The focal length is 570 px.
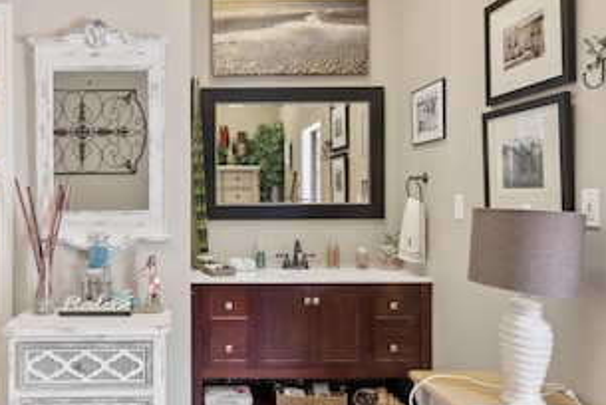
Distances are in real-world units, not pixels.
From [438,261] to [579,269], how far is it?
1.34m

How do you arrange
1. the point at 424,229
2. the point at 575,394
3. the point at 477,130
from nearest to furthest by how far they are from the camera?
the point at 575,394 → the point at 477,130 → the point at 424,229

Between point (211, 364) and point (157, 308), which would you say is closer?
point (157, 308)

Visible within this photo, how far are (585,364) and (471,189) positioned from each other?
93 centimetres

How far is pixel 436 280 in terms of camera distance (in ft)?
10.3

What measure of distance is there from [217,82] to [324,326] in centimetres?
156

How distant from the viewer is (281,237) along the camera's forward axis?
349 cm

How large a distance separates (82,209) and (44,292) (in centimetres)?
41

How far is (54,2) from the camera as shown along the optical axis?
92.9 inches

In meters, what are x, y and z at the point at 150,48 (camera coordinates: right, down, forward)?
(-0.68, -0.67, 2.40)

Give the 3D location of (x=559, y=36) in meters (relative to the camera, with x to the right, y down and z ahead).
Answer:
(0.82, -0.55, 2.09)

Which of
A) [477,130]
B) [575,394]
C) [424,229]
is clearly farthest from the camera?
[424,229]

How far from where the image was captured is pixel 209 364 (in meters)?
2.94

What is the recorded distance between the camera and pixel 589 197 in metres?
1.98

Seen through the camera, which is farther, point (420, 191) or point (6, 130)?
point (420, 191)

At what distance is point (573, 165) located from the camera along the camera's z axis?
2.05 meters

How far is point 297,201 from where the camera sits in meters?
3.48

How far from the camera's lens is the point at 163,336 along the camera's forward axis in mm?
2103

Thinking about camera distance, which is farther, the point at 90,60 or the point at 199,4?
the point at 199,4

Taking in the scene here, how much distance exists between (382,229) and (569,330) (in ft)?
5.25

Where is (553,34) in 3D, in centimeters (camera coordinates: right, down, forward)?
(82, -57, 212)

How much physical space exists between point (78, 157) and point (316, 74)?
1643mm

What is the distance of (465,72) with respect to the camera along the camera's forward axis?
109 inches
